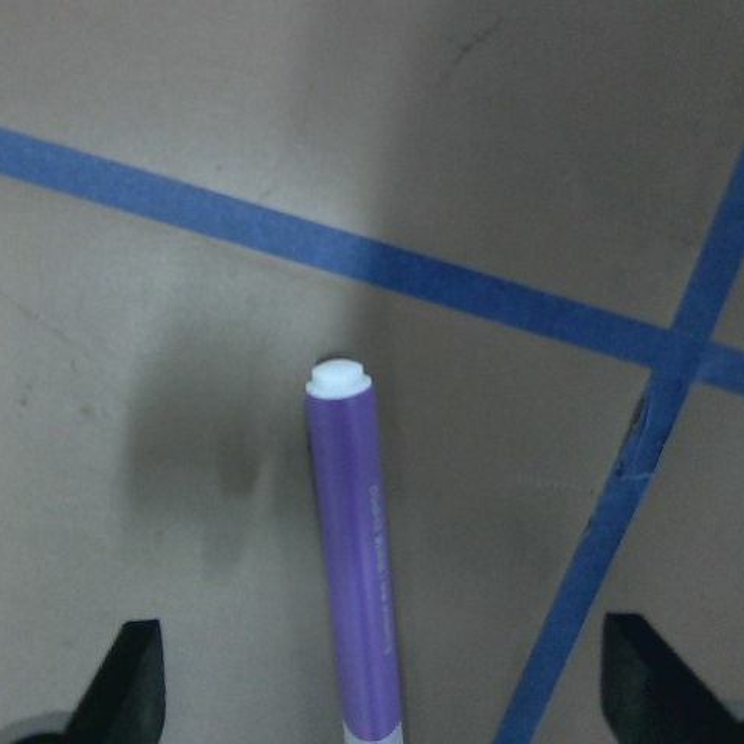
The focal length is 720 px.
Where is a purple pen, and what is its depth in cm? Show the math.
Pixel: (340, 388)
Edges: (326, 555), (386, 550)
Size in pixels = √((386 − 326)² + (555 − 550)²) = 60 px
Physical size ≈ 1.5 cm
Depth = focal length × physical size / size in pixels = 720 × 1.5 / 60 = 18.0 cm
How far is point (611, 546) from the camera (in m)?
0.185
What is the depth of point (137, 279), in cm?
16.7
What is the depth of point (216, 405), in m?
0.175
